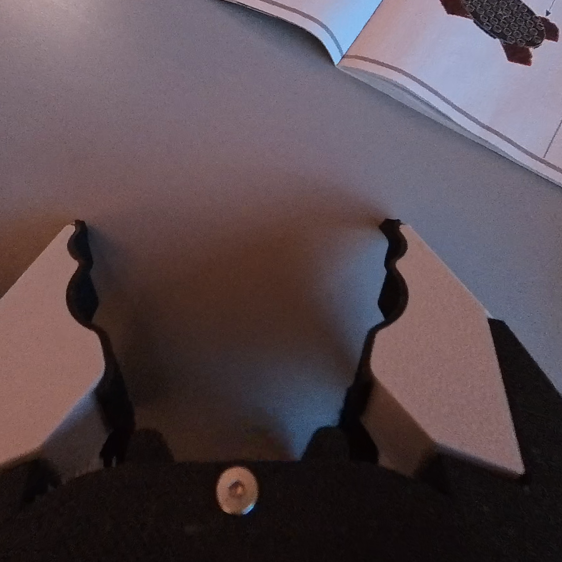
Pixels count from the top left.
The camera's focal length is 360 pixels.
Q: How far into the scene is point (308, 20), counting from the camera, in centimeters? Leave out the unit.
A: 15.3
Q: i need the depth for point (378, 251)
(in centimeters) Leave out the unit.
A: 15.2
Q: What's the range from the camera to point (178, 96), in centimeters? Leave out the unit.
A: 15.2
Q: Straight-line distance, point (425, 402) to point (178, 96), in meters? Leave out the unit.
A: 0.153
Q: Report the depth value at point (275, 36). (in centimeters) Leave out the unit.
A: 16.2
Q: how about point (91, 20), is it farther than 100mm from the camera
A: yes
